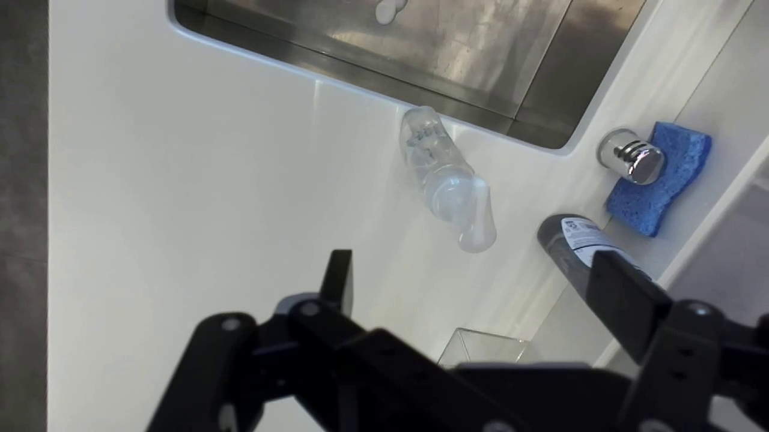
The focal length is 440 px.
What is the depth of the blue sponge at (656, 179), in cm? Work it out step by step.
Physical size: about 11.0 cm
Edges: (626, 225), (690, 129)
Size in pixels = sqrt((690 - 626)^2 + (225 - 129)^2) = 115 px
Depth = focal length * physical size / size in pixels = 440 * 11.0 / 115 = 42.1 cm
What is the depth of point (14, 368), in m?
1.590
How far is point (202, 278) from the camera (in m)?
0.498
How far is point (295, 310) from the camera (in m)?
0.114
